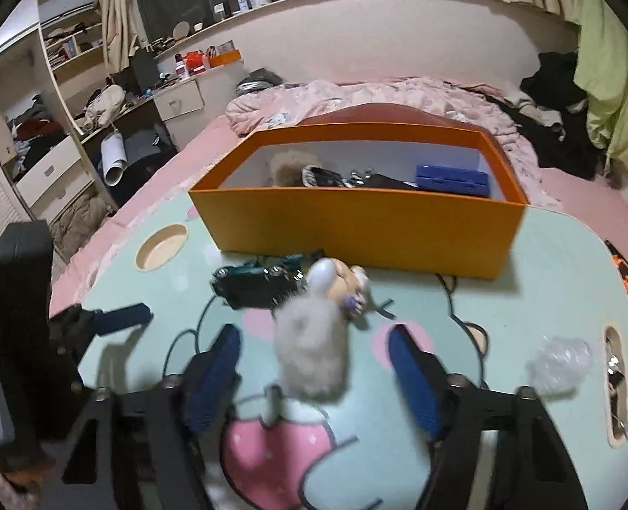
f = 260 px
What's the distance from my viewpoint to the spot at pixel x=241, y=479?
0.097 metres.

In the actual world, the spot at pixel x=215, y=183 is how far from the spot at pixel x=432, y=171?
0.184 metres.

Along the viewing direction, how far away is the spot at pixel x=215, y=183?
0.213 metres.

